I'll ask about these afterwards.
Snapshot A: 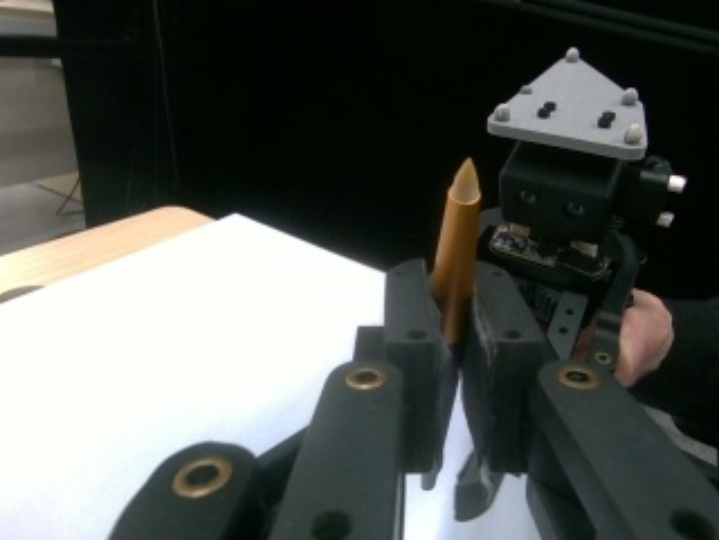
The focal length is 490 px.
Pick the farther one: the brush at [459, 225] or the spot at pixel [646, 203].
The spot at pixel [646, 203]
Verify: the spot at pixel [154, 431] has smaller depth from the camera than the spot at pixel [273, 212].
Yes
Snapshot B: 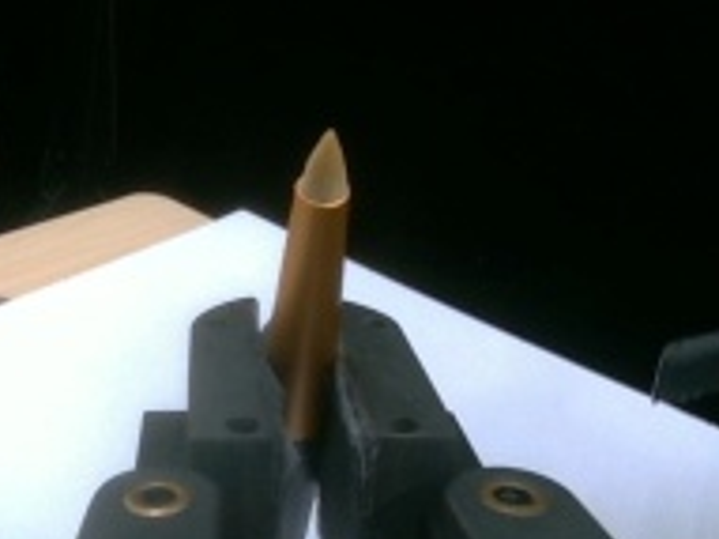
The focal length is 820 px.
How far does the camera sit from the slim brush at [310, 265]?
0.087 meters
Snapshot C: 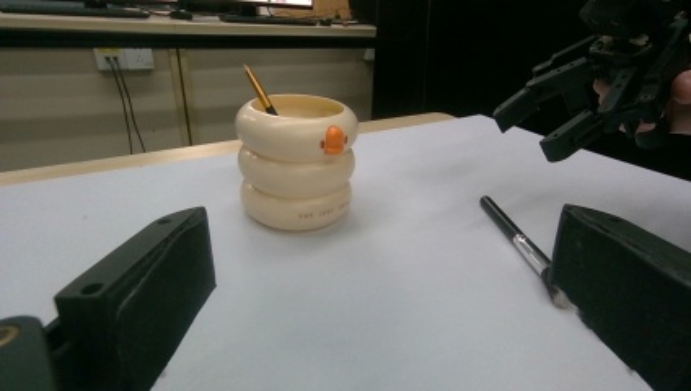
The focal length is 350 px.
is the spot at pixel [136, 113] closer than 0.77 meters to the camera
No
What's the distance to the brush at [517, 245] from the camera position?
0.304 meters
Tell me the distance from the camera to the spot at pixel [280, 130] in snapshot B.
1.353 meters
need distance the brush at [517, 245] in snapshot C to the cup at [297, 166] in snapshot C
0.200 meters
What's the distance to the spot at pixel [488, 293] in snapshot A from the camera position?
0.091 meters
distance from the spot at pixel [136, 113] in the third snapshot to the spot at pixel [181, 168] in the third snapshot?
1.096 meters
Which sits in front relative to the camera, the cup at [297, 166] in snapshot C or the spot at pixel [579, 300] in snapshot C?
The spot at pixel [579, 300] in snapshot C
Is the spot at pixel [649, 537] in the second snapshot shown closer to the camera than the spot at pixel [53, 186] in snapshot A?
Yes
